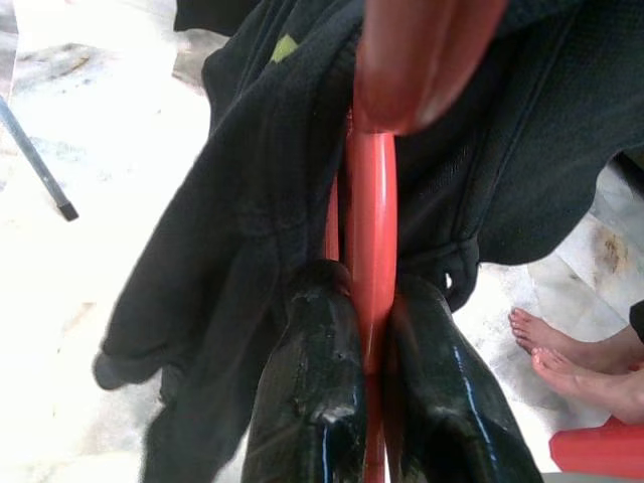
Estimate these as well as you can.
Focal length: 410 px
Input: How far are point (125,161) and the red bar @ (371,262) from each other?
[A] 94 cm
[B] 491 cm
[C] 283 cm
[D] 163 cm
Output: A
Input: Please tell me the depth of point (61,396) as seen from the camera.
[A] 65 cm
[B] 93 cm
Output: A
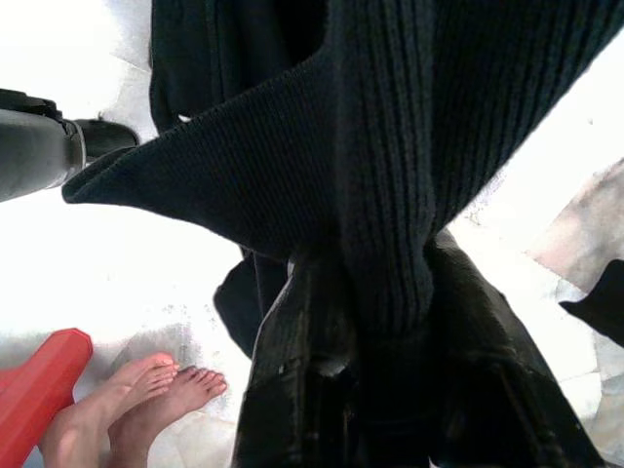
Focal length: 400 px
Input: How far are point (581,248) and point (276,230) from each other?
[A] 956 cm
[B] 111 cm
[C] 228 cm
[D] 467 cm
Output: B
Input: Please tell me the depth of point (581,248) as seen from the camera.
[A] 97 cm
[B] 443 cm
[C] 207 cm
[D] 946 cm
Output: A
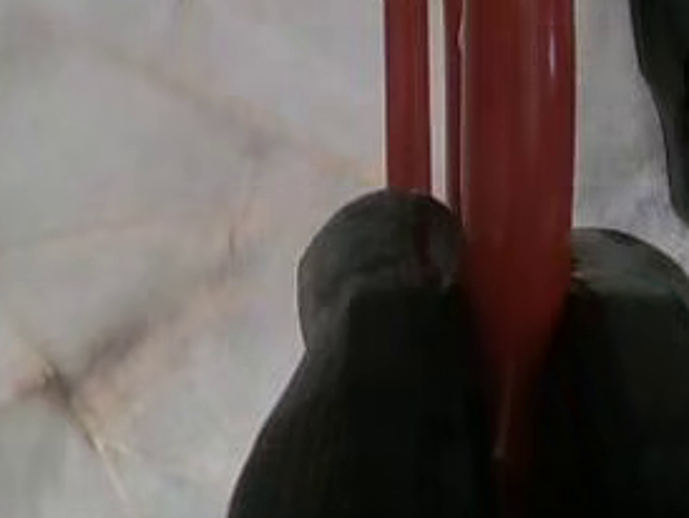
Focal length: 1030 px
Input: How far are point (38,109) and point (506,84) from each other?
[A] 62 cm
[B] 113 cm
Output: A
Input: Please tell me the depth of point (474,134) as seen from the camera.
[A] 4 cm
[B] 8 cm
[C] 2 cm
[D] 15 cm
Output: B
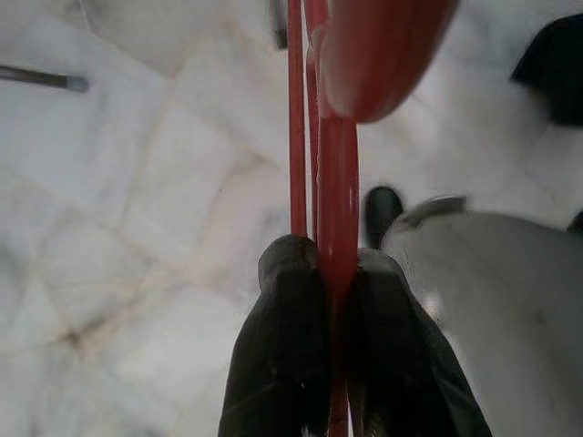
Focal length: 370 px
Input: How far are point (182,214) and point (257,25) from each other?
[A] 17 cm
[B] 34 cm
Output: B
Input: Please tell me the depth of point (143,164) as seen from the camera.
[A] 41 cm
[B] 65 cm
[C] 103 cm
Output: B
